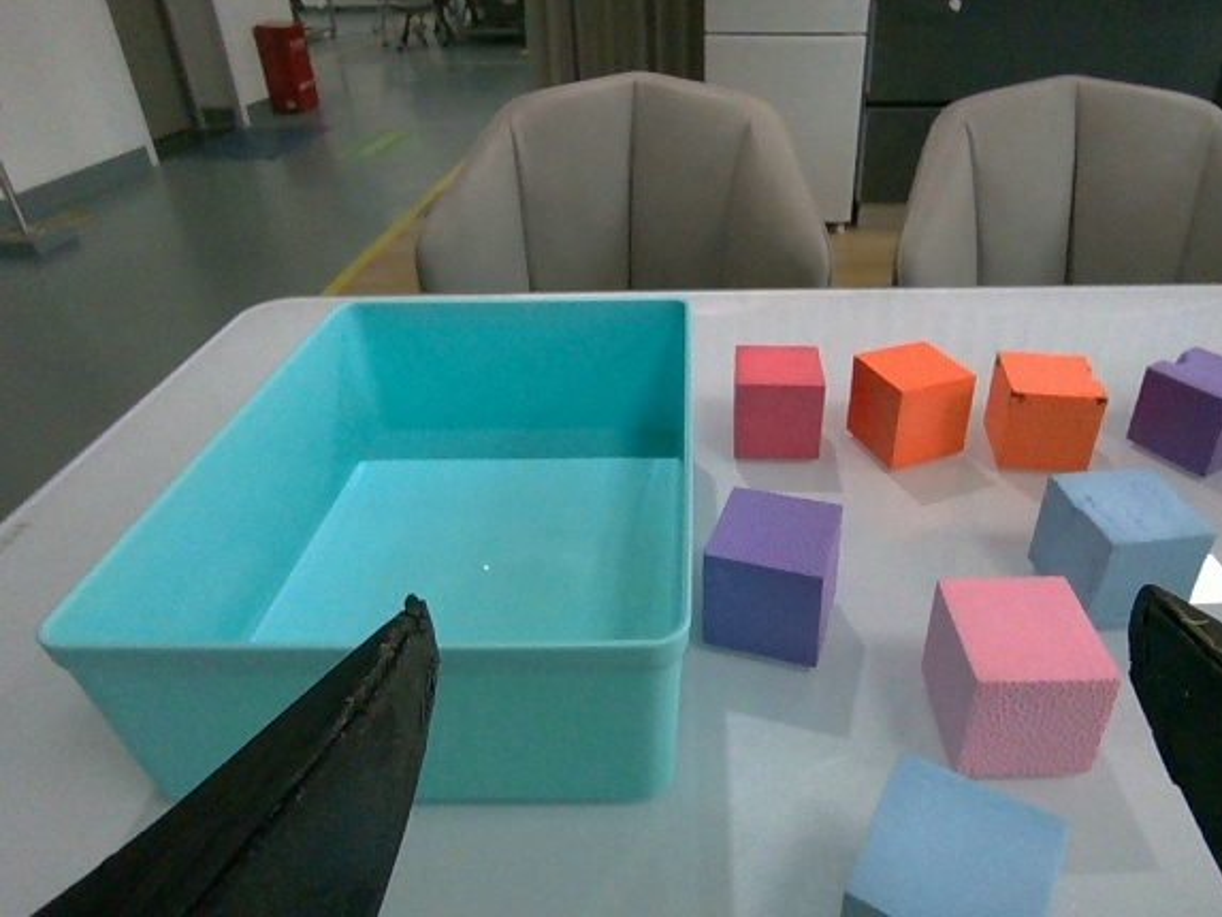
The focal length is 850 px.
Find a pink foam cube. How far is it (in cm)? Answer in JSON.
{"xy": [1020, 672], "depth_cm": 33.8}
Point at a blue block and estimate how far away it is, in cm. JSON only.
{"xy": [954, 847], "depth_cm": 27.7}
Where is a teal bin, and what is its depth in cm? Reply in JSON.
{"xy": [480, 459], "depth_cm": 58.6}
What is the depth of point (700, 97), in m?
0.990
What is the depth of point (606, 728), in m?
0.322
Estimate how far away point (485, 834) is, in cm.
34.6
